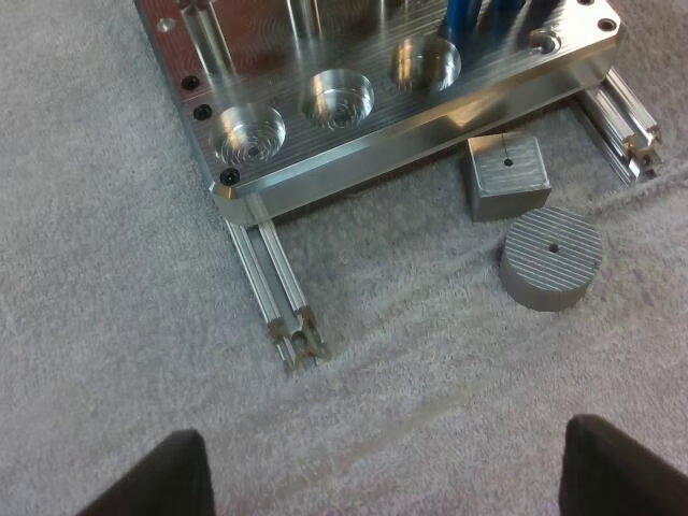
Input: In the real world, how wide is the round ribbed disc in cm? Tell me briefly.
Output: 4.8cm, roughly.
